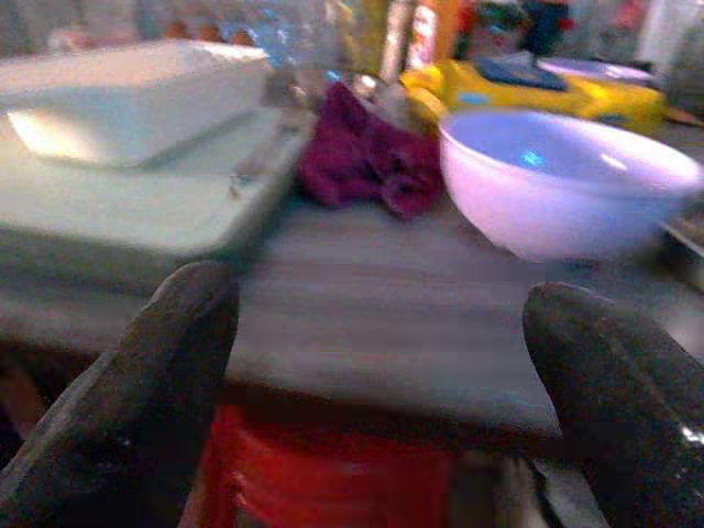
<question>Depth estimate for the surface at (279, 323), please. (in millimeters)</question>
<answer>About 201 mm</answer>
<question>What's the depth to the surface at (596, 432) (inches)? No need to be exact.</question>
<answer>About 3 in</answer>
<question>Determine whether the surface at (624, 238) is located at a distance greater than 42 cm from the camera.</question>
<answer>No</answer>
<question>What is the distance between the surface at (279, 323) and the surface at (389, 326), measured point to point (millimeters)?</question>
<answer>About 50 mm</answer>
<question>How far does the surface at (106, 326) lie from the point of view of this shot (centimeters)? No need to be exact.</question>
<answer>About 19 cm</answer>
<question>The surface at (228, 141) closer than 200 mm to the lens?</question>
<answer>No</answer>
